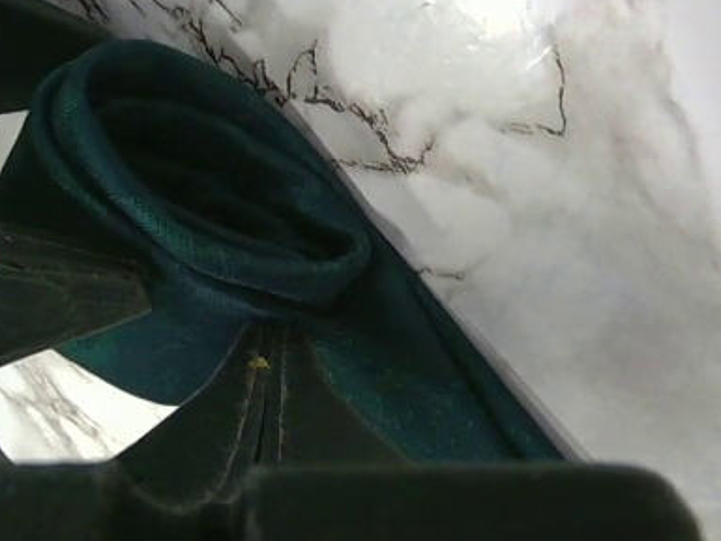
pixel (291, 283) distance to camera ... 0.128 meters.
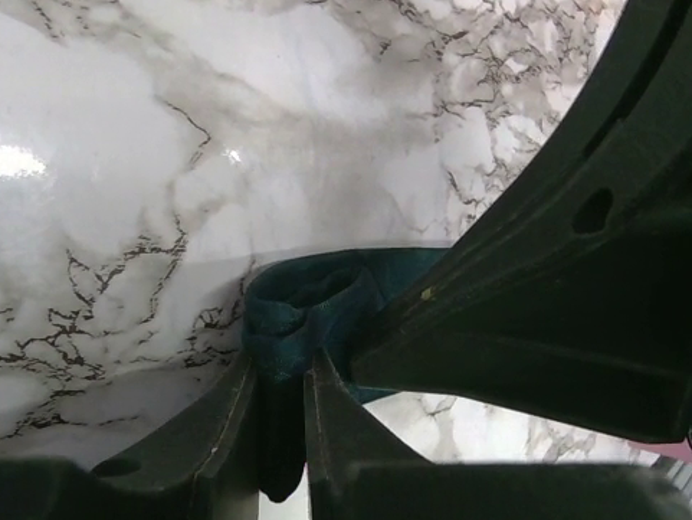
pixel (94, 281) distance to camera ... 0.123 meters.
